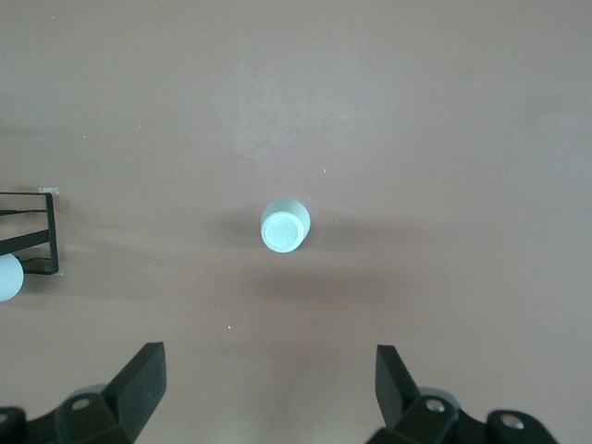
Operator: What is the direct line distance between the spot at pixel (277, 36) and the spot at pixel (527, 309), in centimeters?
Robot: 57.4 cm
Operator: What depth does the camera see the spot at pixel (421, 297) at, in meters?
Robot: 0.572 m
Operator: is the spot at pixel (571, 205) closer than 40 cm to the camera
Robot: nope
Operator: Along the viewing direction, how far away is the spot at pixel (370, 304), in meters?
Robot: 0.576 m
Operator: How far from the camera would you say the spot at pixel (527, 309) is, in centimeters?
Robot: 57.2 cm
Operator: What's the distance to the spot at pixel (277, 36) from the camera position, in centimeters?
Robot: 51.1 cm
